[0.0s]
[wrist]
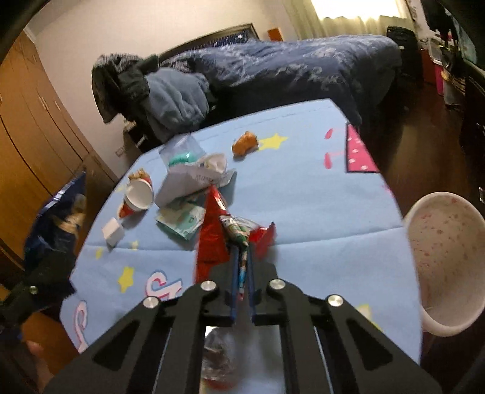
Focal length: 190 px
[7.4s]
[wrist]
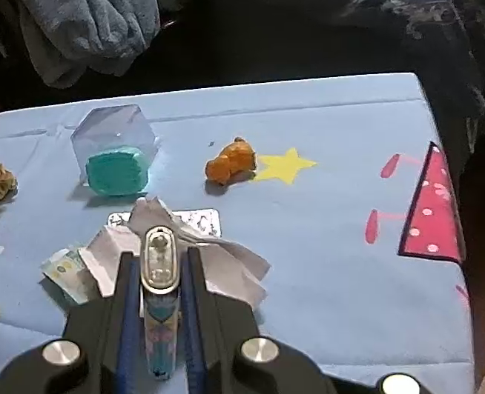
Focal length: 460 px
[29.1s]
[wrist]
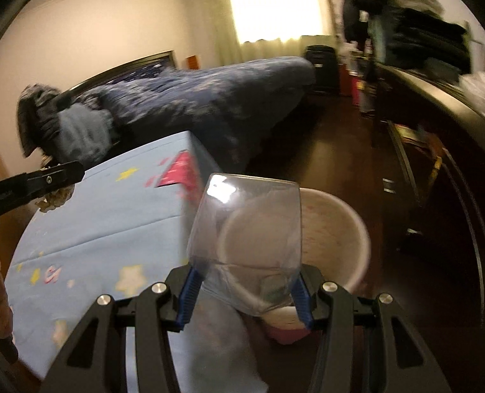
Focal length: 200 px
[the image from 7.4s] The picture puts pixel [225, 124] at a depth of 43.6 cm.
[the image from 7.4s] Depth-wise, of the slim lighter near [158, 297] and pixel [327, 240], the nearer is the slim lighter near [158, 297].
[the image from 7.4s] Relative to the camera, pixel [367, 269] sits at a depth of 27.5 cm.
